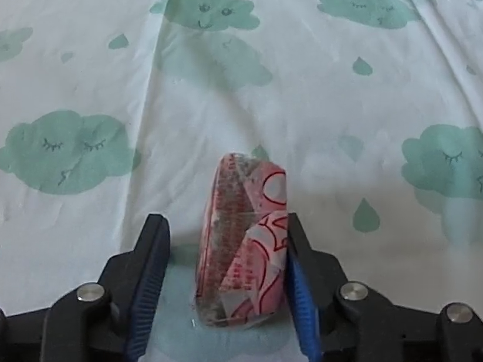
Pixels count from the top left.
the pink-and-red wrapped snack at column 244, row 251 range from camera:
0.094 m.
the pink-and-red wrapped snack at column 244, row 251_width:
0.024 m.
